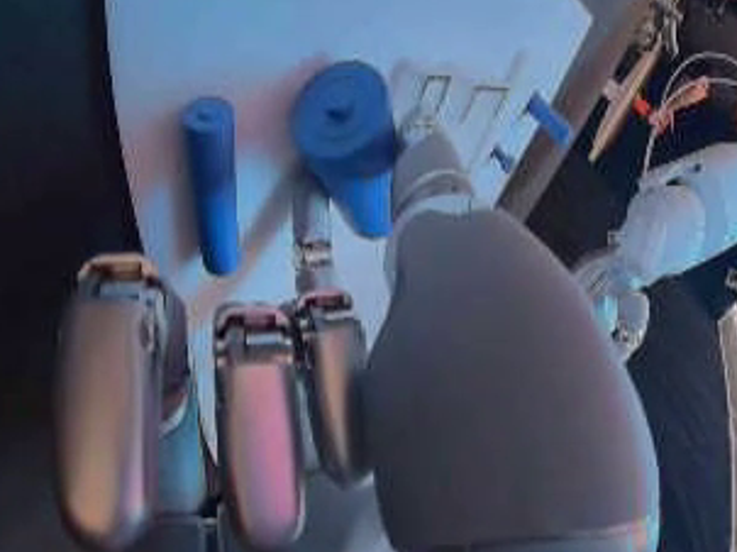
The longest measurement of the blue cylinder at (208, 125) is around 47 mm.
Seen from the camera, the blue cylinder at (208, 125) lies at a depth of 75 mm.
